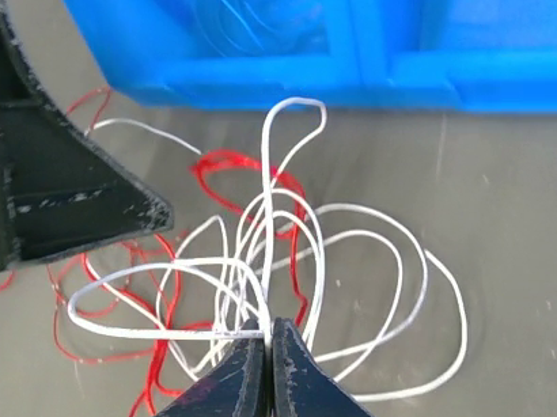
### If you stretched a string from the surface at [516, 182] straight to the surface at [352, 124], how long would it be?
9.7 cm.

### depth check: the surface at [516, 182] beyond the surface at [352, 124]?
No.

### Estimate depth: the surface at [117, 222].
24.4 cm.

